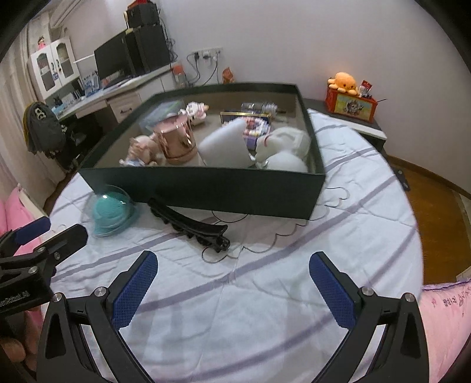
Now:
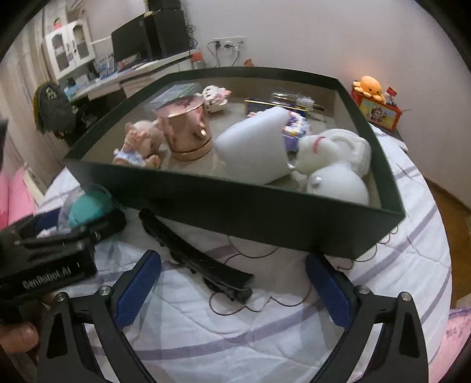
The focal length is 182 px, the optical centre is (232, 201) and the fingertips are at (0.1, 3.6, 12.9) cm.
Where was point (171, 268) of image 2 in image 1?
[173, 237]
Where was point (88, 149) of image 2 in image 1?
[97, 160]
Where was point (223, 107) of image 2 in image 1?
[203, 119]
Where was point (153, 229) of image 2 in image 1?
[159, 210]
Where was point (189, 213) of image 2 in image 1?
[183, 196]
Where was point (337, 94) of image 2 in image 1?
[296, 98]
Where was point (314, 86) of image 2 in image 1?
[278, 93]
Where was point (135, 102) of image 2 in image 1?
[130, 120]
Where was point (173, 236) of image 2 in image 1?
[174, 212]
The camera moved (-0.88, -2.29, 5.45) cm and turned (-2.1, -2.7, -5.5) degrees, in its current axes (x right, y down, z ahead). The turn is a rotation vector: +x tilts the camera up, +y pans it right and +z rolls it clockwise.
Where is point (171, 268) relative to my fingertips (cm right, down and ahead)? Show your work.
Match in image 1: (173, 237)
Lens distortion: too large to triangulate
Depth ≈ 11.2 cm
Right of the camera ≈ -4.1 cm
Down from the camera ≈ 4.5 cm
Offset = (right, down, depth) - fingertips = (-4.1, 4.5, 11.2) - (0.1, 3.6, 12.9) = (-4.2, 0.9, -1.7) cm
If I closed now, would that point be between the fingertips? maybe
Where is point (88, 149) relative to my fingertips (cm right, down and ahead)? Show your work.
Match in image 1: (97, 160)
Lens distortion: too large to triangulate
Depth ≈ 15.6 cm
Right of the camera ≈ -16.8 cm
Down from the camera ≈ -6.1 cm
Offset = (right, down, depth) - fingertips = (-16.8, -6.1, 15.6) - (0.1, 3.6, 12.9) = (-16.9, -9.7, 2.7) cm
If I closed now, would that point be between the fingertips? no
